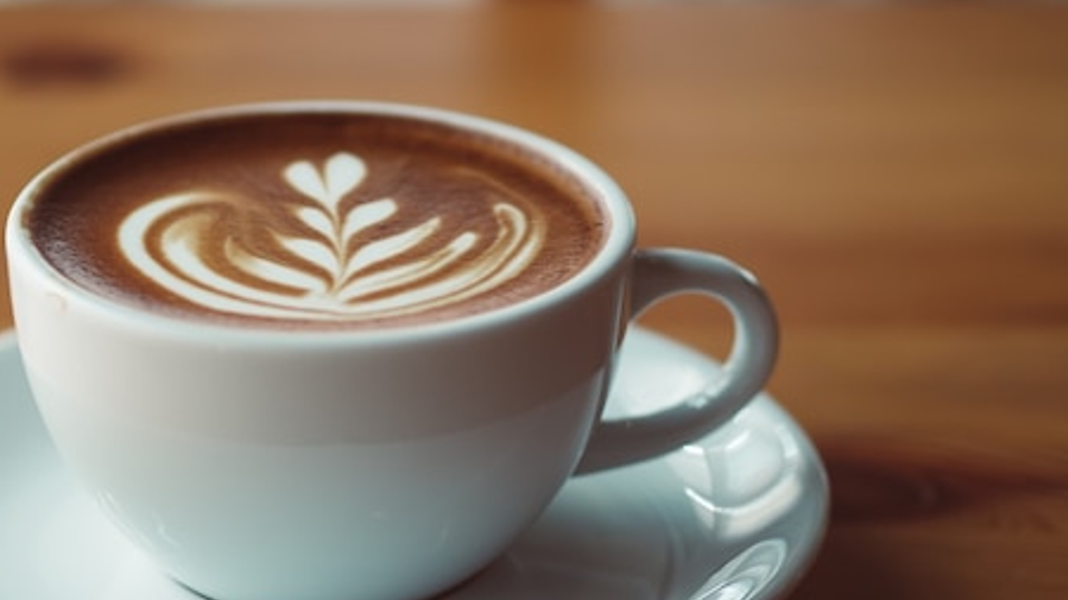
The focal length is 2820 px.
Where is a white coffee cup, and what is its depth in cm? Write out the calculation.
Position in the image: (354, 409)
Endpoints: (48, 430), (774, 359)
Apparent size = √((774 − 48)² + (430 − 359)²) = 729 px
True size ≈ 11.0 cm
Distance from the camera = focal length × true size ÷ apparent size = 2820 × 11.0 ÷ 729 = 42.6 cm
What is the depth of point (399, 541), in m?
0.430
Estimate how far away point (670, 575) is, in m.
0.450
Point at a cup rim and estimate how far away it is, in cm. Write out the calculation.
Position in the image: (323, 333)
Endpoints: (5, 238), (632, 224)
Apparent size = √((632 − 5)² + (238 − 224)²) = 627 px
True size ≈ 9.9 cm
Distance from the camera = focal length × true size ÷ apparent size = 2820 × 9.9 ÷ 627 = 44.5 cm
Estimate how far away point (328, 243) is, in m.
0.459
